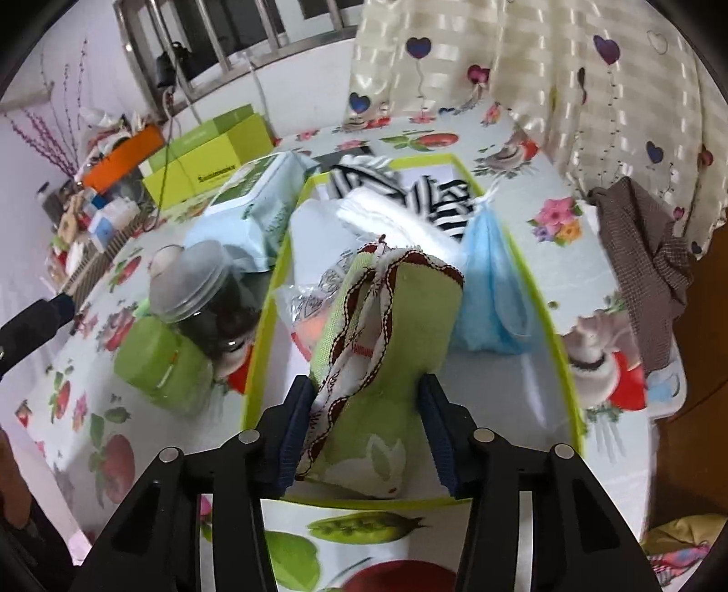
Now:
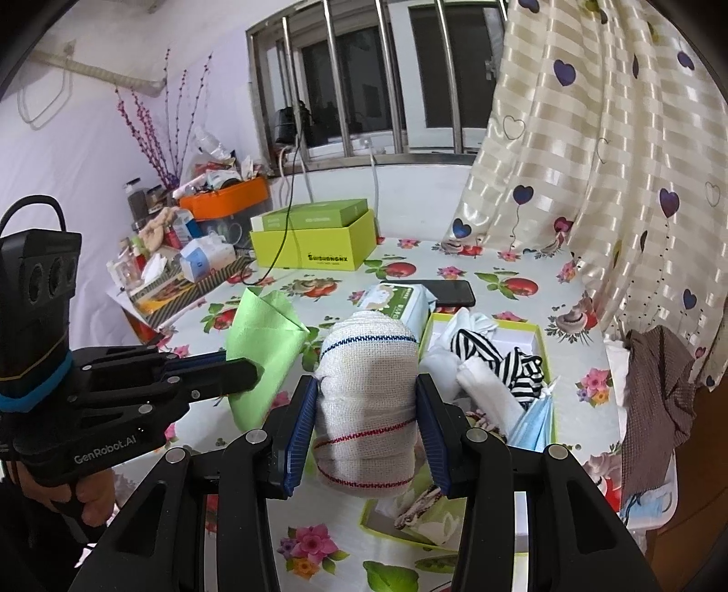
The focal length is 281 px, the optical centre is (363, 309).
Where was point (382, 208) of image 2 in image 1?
[272, 110]
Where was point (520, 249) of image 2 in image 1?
[434, 110]
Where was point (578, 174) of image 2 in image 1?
[482, 17]
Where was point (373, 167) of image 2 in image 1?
[253, 72]
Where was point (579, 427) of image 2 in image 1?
[547, 278]
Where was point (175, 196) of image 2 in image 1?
[78, 180]
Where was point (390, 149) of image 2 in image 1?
[268, 50]
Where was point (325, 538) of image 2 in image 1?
hidden
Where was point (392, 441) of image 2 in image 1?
moved
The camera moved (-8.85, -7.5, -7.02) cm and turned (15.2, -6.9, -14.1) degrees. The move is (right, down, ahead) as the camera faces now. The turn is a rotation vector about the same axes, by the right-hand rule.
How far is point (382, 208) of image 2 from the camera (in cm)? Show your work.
In image 1: (272, 110)
Lens distortion: too large to triangulate
Estimated depth ≈ 67.2 cm
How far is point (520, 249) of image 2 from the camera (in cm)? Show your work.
In image 1: (434, 110)
Lens distortion: too large to triangulate
Estimated depth ≈ 55.8 cm
